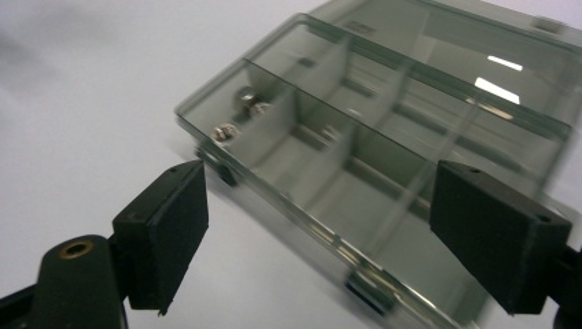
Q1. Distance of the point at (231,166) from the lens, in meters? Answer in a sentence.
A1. From the viewpoint of this photo, the point at (231,166) is 0.180 m away.

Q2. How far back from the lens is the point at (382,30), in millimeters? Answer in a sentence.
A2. Measured from the camera, the point at (382,30) is 266 mm away.

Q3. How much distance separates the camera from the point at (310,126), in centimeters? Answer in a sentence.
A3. Measured from the camera, the point at (310,126) is 22.1 cm away.

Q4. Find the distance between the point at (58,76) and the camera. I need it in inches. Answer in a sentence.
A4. In this image, the depth of the point at (58,76) is roughly 11.4 in.

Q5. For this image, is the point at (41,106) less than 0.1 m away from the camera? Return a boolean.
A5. false

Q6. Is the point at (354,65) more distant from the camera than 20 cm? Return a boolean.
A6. true

